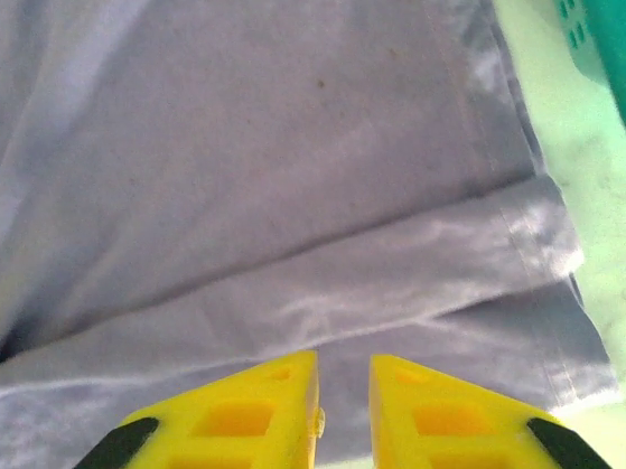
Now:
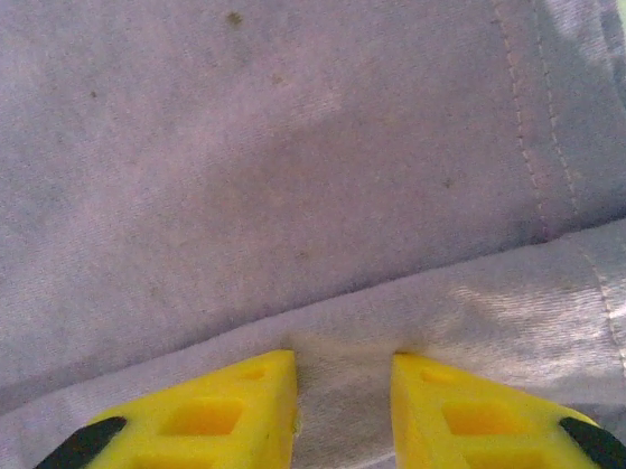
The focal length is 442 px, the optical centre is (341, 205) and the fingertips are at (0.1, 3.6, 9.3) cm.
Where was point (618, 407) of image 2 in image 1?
[526, 290]
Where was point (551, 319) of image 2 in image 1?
[481, 234]
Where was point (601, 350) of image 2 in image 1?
[507, 252]
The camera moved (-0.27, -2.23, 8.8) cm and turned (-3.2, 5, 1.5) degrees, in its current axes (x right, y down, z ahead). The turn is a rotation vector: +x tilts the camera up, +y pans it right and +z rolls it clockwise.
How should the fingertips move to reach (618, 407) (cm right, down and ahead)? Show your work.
Same point in image 1: (526, 290)
Lens distortion: small
Without the rotation = (526, 290) rotated by (3.2, -5, -1.5) degrees = (483, 258)
Disparity in y = 258 - 407 = -149 px
Pixels from centre = 258 - 205 = 53 px
Depth = (focal length * move down - pixels from centre * move ahead) / disparity = (442 * (-2.23) - 53 * 8.8) / (-149) = (-985.66 - 466.4) / (-149) = -1452.06 / (-149) = 9.7 cm
Right of the camera = (x - centre x) * depth / focal length = (618 - 341) * 9.7 / 442 = 6.1 cm
Down from the camera = (y - centre y) * depth / focal length = (407 - 205) * 9.7 / 442 = 4.4 cm
From the fingertips = (right, down, depth) - fingertips = (6.1, 4.4, 9.7) - (0.1, 3.6, 9.3) = (6.0, 0.8, 0.4) cm
Between the fingers? no
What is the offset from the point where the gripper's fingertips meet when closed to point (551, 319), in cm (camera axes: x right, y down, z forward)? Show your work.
Same point in image 1: (481, 234)
Lens distortion: small
Without the rotation = (481, 234) rotated by (3.2, -5, -1.5) degrees = (440, 206)
Disparity in y = 206 - 319 = -113 px
Pixels from centre = 206 - 205 = 1 px
Depth = (focal length * move down - pixels from centre * move ahead) / disparity = (442 * (-2.23) - 1 * 8.8) / (-113) = (-985.66 - 8.8) / (-113) = -994.46 / (-113) = 8.8 cm
Right of the camera = (x - centre x) * depth / focal length = (551 - 341) * 8.8 / 442 = 4.2 cm
Down from the camera = (y - centre y) * depth / focal length = (319 - 205) * 8.8 / 442 = 2.3 cm
From the fingertips = (right, down, depth) - fingertips = (4.2, 2.3, 8.8) - (0.1, 3.6, 9.3) = (4.1, -1.3, -0.5) cm
Between the fingers? maybe
